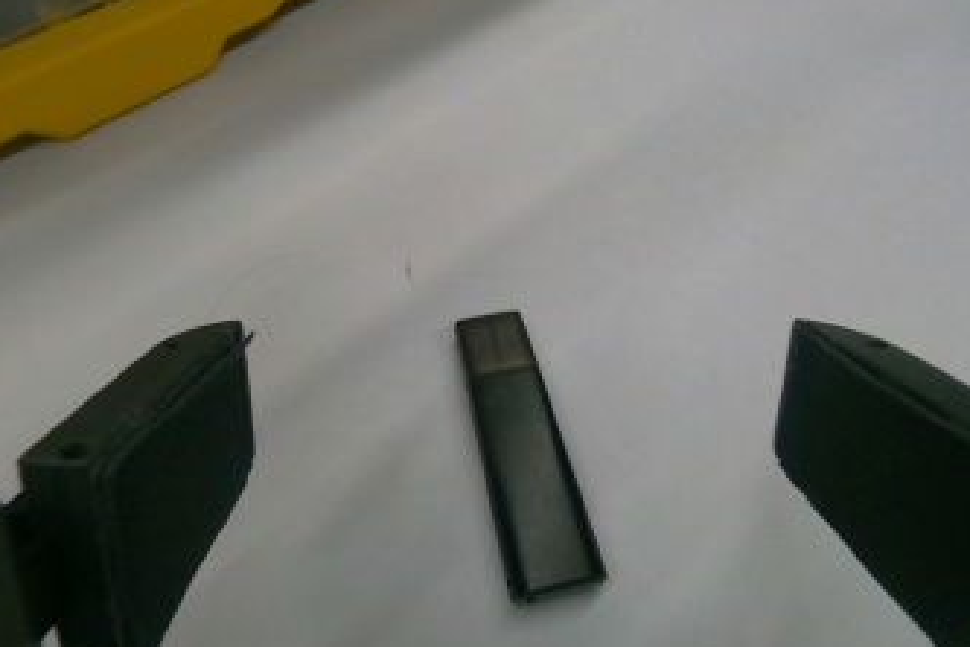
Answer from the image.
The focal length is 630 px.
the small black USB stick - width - 0.017 m
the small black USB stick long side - 0.059 m
